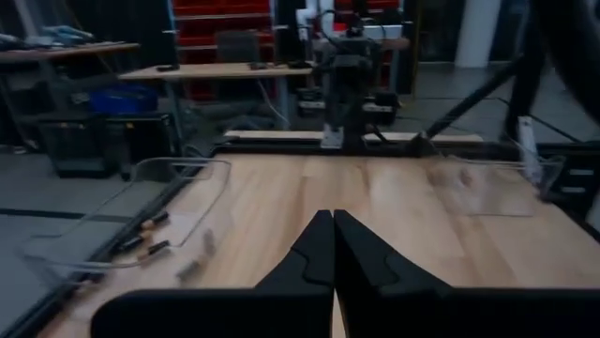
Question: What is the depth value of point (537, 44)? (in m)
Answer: It's about 0.613 m away.

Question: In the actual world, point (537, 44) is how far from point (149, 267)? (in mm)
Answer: My estimate is 827 mm.

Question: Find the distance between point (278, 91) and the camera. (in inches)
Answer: It's roughly 128.1 in from the lens.

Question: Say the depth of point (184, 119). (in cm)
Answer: That's 352.0 cm.

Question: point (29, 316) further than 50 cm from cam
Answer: no

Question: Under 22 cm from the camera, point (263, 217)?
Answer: no

